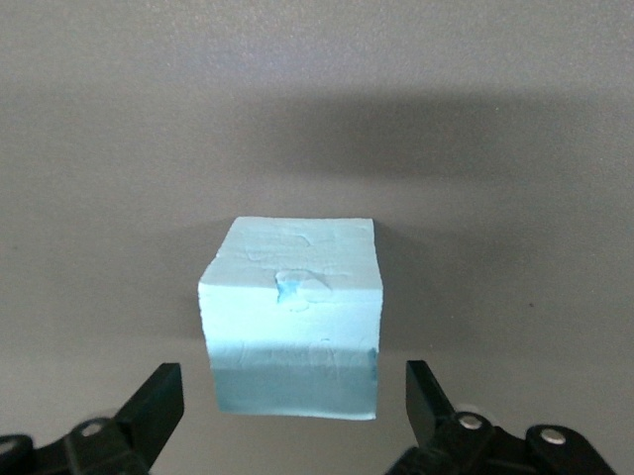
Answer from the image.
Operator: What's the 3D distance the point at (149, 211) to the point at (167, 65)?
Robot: 6.2 centimetres.
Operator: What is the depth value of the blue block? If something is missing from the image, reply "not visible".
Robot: 12.0 centimetres.
